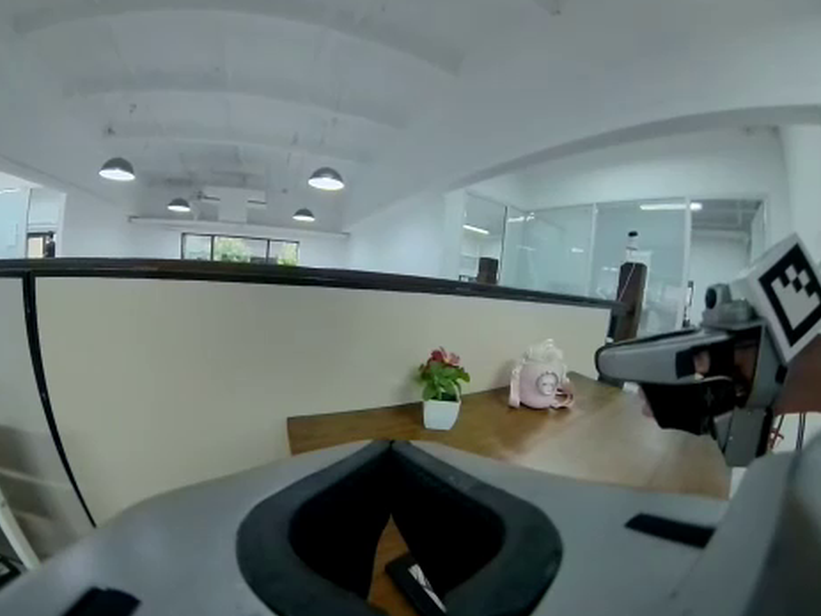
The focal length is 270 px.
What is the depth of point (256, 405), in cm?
45.4
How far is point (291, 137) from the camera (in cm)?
388.5
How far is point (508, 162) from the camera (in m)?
2.286
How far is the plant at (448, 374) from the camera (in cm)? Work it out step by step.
Physical span ≈ 9.7 cm
Opposite edges: (417, 374), (467, 374)
Apparent span = 467 − 417 = 50 px
Distance = focal length × physical span / apparent span = 270 × 9.7 / 50 = 52.4 cm
